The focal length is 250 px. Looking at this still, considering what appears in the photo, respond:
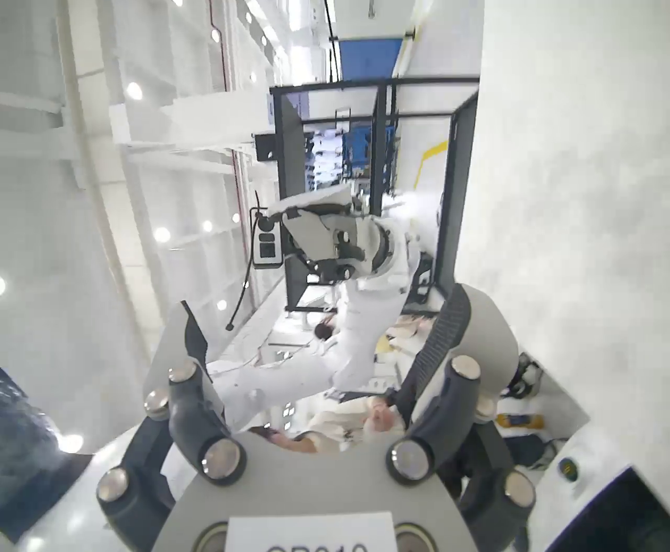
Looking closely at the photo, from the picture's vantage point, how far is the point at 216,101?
278.1 cm

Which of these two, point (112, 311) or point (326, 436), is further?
point (112, 311)

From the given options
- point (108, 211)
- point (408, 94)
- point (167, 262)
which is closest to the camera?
point (108, 211)

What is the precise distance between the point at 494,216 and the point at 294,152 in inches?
33.52

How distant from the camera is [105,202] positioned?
7.438ft

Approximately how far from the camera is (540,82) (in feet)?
0.84

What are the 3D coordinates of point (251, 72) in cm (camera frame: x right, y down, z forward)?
(-130.0, -352.3, 405.6)

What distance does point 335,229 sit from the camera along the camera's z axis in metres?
0.18

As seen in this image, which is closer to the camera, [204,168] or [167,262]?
[167,262]

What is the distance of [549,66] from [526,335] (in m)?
0.32

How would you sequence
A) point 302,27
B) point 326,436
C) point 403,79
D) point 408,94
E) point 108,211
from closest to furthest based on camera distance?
point 403,79
point 326,436
point 108,211
point 408,94
point 302,27

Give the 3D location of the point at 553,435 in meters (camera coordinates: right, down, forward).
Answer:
(0.849, 0.592, 0.861)

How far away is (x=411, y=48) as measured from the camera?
10.949ft

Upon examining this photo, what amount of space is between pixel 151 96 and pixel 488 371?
3664 mm

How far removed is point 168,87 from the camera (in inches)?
106.08

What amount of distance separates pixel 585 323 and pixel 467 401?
0.26 metres

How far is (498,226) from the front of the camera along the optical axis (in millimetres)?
367

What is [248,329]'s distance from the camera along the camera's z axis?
13.551 feet

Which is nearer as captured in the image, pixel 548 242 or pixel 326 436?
pixel 548 242

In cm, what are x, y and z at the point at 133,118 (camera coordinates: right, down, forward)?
(-182.1, -149.6, 219.0)

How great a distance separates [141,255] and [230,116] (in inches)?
74.08

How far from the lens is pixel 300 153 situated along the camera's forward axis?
1102 mm

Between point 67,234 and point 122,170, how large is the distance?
744 millimetres
